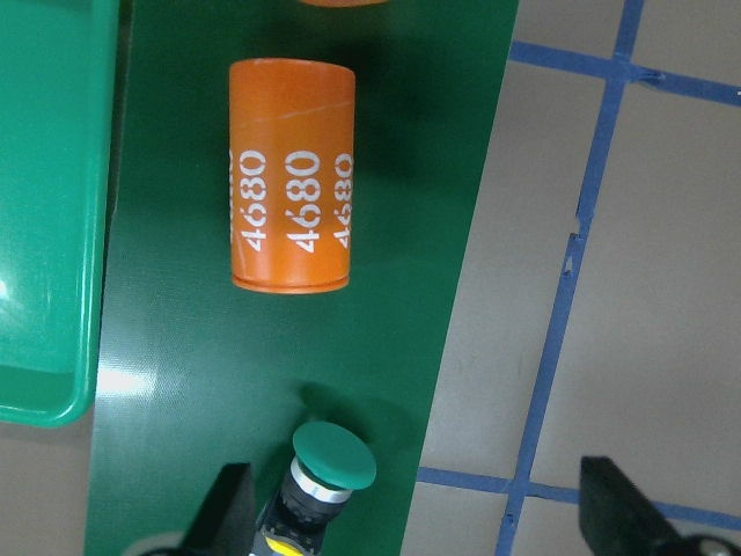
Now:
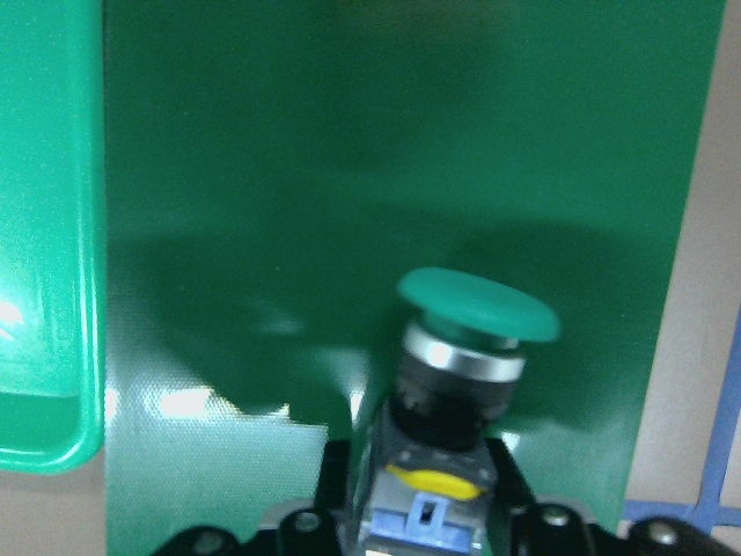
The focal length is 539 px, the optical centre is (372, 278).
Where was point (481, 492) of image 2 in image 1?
moved
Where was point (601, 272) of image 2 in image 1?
[407, 320]
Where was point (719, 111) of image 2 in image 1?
[533, 208]
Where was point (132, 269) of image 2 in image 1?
[119, 297]
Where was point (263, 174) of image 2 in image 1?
[205, 245]
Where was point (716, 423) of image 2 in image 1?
[527, 422]
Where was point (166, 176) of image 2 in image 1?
[144, 242]
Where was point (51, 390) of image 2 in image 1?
[51, 368]
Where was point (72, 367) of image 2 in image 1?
[68, 352]
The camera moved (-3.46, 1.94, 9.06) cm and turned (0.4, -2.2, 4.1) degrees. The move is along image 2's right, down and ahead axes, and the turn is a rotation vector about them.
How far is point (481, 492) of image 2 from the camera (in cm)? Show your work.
Match in image 1: it moved, so can't triangulate
Estimated depth ≈ 12.5 cm
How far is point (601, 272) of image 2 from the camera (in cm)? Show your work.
Match in image 1: (407, 320)
Lens distortion: small
Without the rotation = (407, 320) rotated by (-0.4, 2.2, -4.1) degrees = (431, 321)
Shift in x = 431 − 601 = -170 px
Pixels from centre = 431 − 372 = 59 px
Depth = (focal length × move right − pixels from centre × move ahead) / shift = (539 × (-3.46) − 59 × 9.06) / (-170) = (-1864.94 − 534.54) / (-170) = -2399.48 / (-170) = 14.1 cm
